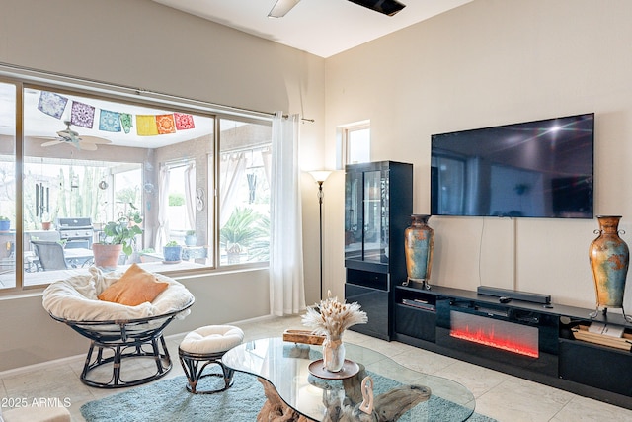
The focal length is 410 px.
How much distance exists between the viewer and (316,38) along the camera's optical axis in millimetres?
4688

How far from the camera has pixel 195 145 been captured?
436 cm

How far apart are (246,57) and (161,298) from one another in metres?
2.79

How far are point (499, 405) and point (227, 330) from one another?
1.92 metres

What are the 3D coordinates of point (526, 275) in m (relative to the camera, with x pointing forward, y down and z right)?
(3.47, 0.55, 1.80)

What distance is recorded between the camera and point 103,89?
3.59 metres

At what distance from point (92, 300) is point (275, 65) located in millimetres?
3226

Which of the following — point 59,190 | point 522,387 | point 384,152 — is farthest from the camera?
point 384,152

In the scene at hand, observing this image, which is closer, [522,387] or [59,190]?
[522,387]

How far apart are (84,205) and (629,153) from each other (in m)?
4.45

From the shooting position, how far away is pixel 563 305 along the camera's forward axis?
10.5ft

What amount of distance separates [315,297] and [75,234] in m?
2.83

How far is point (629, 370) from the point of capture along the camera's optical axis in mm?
2617

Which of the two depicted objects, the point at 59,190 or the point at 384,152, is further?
the point at 384,152

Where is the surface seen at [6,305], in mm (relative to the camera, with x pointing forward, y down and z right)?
(3154, 736, -2403)

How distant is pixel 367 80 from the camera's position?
190 inches

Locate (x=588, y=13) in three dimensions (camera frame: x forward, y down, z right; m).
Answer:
(3.15, -1.53, 2.11)

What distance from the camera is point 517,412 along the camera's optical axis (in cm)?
259

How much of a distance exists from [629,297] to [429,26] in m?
3.04

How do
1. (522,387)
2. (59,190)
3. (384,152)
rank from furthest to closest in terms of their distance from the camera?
(384,152), (59,190), (522,387)

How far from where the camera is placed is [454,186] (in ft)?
12.6

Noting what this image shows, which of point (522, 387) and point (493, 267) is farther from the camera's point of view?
point (493, 267)

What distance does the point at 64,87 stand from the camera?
3492mm
